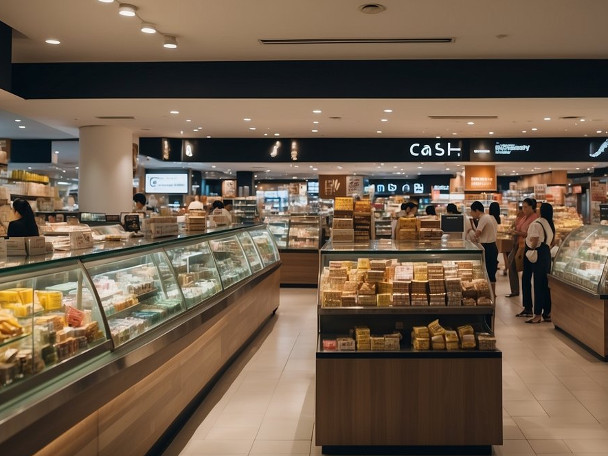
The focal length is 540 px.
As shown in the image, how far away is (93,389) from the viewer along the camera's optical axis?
2.64m

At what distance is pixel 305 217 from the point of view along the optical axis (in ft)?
37.4

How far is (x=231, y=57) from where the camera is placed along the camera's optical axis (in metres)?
7.12

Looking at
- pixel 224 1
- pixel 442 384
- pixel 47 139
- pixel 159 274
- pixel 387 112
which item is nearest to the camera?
pixel 442 384

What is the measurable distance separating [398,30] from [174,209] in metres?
14.4

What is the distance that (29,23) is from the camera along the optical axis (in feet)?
19.4

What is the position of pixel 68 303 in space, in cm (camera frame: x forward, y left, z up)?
(297, 125, -40)

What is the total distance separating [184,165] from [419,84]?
1318 cm

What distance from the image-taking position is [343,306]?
3697mm

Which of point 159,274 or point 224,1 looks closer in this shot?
point 159,274

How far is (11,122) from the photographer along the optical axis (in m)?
11.0

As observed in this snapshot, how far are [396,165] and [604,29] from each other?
10.6 m

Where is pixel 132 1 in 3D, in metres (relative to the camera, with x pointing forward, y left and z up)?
(5.23, 1.63, 2.17)

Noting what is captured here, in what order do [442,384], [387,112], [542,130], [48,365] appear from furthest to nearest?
[542,130]
[387,112]
[442,384]
[48,365]

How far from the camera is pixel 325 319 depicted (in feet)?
12.7

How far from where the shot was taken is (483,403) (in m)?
3.37

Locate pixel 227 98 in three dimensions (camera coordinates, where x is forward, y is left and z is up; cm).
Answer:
(745, 104, 178)

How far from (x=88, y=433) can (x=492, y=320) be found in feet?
8.29

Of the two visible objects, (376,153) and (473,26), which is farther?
(376,153)

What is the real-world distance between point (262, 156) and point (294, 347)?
7.47 metres

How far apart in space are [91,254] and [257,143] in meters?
10.1

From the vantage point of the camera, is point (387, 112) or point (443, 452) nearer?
point (443, 452)

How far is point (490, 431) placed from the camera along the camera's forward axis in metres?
3.37
